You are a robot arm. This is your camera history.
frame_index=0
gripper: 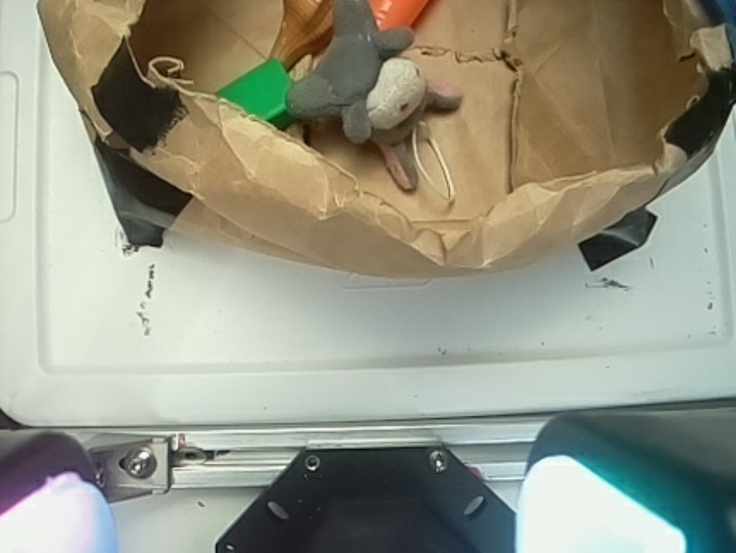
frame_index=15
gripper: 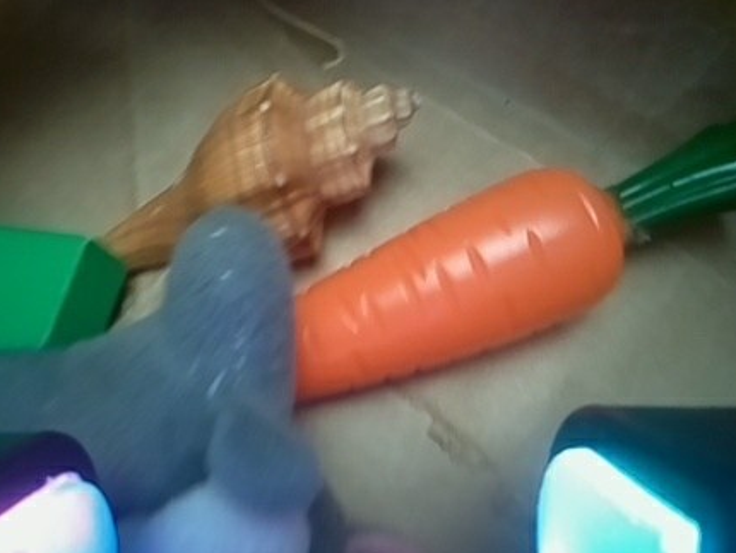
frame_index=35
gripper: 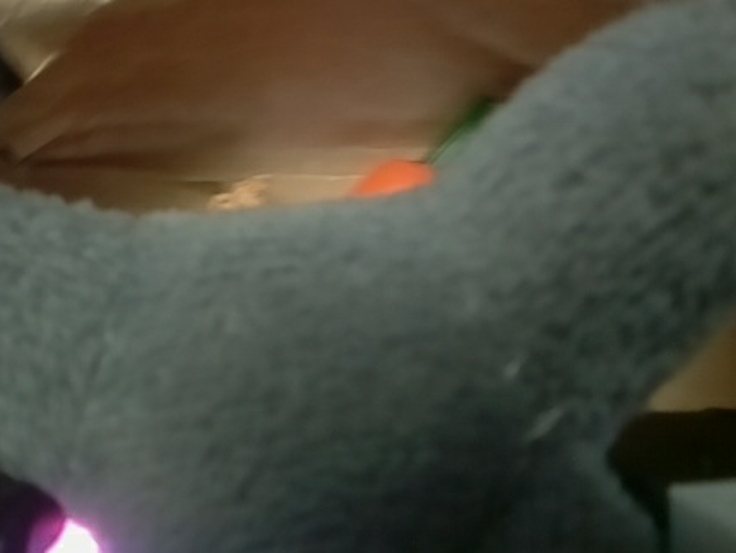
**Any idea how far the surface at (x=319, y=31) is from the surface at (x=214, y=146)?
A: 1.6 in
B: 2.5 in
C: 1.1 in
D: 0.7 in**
B

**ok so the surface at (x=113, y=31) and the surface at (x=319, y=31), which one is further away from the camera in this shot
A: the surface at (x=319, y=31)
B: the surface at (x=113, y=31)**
A

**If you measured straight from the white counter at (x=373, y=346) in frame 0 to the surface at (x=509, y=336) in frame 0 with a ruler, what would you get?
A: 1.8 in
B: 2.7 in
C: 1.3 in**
B

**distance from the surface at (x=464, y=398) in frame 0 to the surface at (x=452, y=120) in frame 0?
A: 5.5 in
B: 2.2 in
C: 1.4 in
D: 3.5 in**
A

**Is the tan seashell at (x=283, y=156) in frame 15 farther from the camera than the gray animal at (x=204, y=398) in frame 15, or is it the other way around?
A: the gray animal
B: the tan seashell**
B

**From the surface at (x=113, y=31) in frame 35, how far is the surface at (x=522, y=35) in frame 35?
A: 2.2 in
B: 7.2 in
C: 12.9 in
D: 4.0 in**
D

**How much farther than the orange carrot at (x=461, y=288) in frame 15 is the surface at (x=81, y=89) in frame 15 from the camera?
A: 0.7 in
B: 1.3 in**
B

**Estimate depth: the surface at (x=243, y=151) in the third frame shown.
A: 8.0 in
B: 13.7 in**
A

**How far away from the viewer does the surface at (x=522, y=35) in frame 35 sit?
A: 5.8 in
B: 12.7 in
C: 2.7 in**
A

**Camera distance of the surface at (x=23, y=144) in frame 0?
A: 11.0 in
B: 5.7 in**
A

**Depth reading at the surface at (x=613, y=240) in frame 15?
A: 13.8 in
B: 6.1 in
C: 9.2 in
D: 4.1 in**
D

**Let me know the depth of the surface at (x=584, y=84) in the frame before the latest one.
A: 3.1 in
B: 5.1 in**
B

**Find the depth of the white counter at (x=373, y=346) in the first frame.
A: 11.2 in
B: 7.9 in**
A

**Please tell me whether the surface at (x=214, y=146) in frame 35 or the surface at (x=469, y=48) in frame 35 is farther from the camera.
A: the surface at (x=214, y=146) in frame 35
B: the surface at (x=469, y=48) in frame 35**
A

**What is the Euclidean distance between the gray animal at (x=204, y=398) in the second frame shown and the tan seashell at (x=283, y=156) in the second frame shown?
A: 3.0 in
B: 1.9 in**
B

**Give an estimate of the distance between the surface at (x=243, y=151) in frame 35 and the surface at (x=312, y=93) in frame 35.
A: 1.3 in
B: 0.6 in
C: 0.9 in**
A

